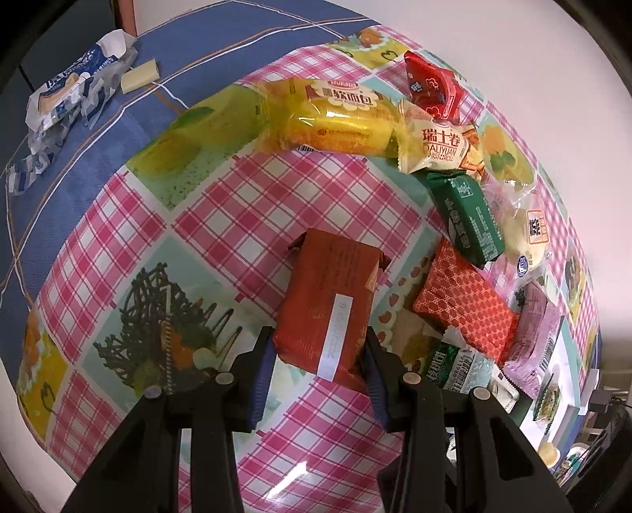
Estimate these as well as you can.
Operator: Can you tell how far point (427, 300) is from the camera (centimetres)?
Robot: 14.7
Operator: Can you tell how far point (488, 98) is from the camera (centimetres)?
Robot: 22.7
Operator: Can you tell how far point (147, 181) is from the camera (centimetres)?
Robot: 12.6
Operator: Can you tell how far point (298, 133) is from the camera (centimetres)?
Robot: 12.4
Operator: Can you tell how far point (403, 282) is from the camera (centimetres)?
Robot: 15.2
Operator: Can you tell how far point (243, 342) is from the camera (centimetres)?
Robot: 12.6
